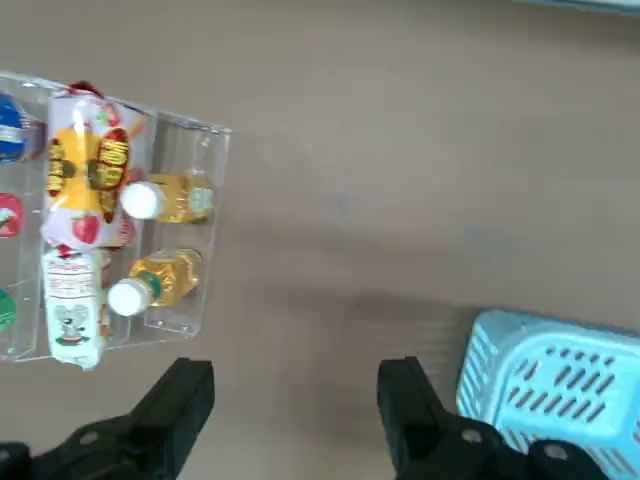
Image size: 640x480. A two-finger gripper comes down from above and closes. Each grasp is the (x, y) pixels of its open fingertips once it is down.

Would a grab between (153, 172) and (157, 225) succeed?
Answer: Yes

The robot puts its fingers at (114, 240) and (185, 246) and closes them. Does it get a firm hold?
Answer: No

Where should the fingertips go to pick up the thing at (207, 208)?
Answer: [[153, 172], [159, 225]]

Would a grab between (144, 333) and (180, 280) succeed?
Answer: No

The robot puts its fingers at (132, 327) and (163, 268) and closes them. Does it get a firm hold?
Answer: Yes

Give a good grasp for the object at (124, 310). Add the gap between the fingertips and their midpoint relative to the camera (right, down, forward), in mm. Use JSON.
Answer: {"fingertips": [[128, 267], [155, 314]], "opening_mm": 64, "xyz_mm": [-214, 55, 456]}

